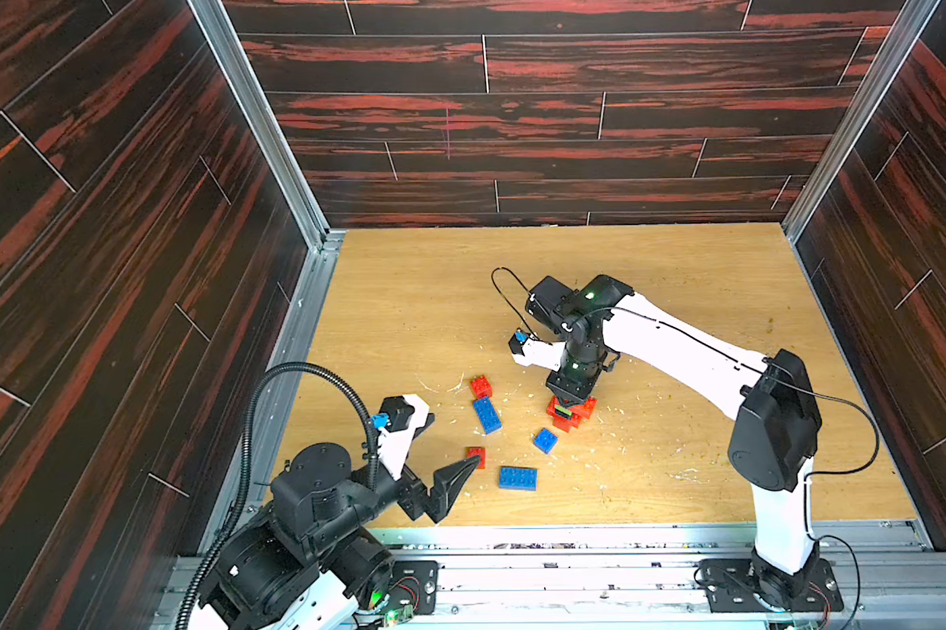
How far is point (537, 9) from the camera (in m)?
0.829
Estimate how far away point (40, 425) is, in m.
0.558
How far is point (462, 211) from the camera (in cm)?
122.6
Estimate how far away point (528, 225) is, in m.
1.239
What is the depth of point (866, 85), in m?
0.939
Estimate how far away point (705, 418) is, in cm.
92.9
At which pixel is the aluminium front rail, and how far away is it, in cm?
(501, 581), 76.6 cm
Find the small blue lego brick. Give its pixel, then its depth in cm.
(545, 441), 88.4 cm
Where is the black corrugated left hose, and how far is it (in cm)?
(186, 614), 46.5 cm
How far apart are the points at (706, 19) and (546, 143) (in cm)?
36.3
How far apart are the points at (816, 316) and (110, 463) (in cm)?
127.6
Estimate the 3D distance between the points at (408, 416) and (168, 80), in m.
0.667
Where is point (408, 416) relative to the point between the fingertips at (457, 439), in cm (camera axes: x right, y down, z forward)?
-4.0, -5.8, -10.2
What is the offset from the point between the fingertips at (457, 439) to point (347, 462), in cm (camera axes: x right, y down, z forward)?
-8.8, -2.8, -16.1
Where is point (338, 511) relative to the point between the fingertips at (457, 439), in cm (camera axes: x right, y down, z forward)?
-9.8, 2.3, -15.8
